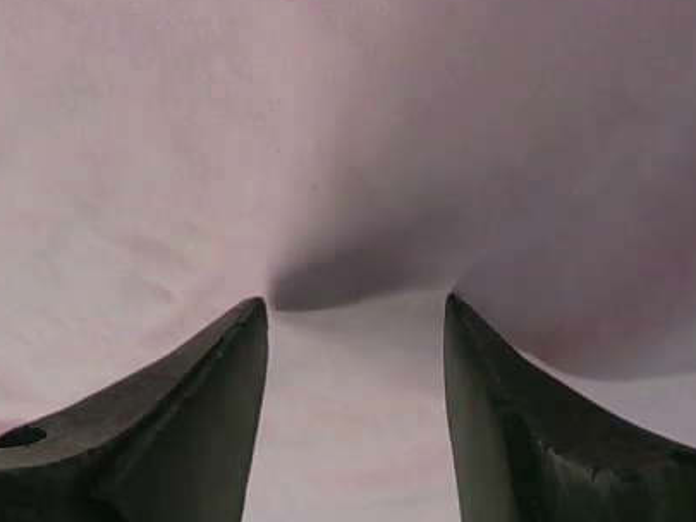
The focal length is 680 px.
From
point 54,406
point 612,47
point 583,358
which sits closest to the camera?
point 612,47

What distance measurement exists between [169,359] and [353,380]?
2.96 inches

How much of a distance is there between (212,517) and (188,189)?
0.07m

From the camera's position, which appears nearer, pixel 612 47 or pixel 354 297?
pixel 612 47

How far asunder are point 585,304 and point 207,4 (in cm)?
9.4

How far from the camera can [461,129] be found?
0.12 meters

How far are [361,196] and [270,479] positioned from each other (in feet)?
0.41

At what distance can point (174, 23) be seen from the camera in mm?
126

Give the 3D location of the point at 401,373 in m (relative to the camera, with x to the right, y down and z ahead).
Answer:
(0.013, 0.028, 0.169)

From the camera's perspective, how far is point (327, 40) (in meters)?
0.12

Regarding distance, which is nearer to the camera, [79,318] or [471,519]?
[471,519]

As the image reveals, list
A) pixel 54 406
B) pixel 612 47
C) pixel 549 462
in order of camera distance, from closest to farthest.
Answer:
pixel 549 462 < pixel 612 47 < pixel 54 406

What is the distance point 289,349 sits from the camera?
17.7 cm

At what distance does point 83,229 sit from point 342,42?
9.1cm

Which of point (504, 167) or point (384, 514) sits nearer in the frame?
point (504, 167)

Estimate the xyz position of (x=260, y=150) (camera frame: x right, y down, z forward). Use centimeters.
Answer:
(-1.8, -2.3, 13.8)

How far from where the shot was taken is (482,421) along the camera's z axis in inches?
3.70

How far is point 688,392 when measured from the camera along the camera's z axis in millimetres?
144

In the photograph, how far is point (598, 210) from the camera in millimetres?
123

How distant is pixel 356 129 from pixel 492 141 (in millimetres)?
26

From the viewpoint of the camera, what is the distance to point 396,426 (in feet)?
0.60

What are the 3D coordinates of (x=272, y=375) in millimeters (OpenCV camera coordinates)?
(-20, 31, 187)

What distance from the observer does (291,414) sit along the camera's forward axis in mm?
196
